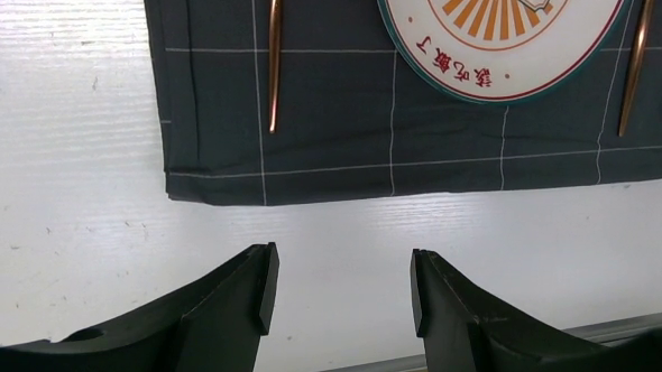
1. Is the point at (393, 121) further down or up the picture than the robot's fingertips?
up
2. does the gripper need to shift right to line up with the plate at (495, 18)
yes
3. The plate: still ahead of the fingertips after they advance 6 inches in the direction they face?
yes
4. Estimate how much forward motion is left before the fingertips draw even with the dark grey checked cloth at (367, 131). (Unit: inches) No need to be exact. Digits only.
7
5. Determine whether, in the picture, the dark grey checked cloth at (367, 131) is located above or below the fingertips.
above
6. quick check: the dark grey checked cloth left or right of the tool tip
right
